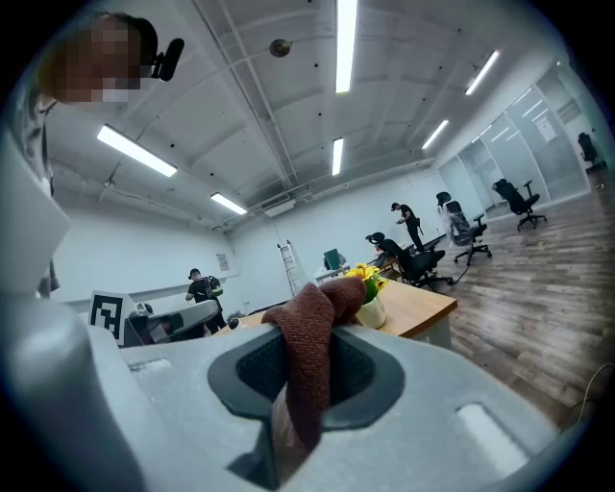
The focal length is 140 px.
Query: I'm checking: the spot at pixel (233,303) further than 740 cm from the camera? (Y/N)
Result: N
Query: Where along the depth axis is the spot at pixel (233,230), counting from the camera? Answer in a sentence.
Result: The distance from the camera to the spot at pixel (233,230) comes out to 464 cm.
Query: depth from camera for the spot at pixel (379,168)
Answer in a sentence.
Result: The camera sees the spot at pixel (379,168) at a depth of 381 cm.
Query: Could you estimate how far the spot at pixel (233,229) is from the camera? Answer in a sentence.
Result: The range from the camera to the spot at pixel (233,229) is 465 cm.
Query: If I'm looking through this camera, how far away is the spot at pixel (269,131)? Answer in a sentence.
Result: The image puts the spot at pixel (269,131) at a depth of 221 cm.
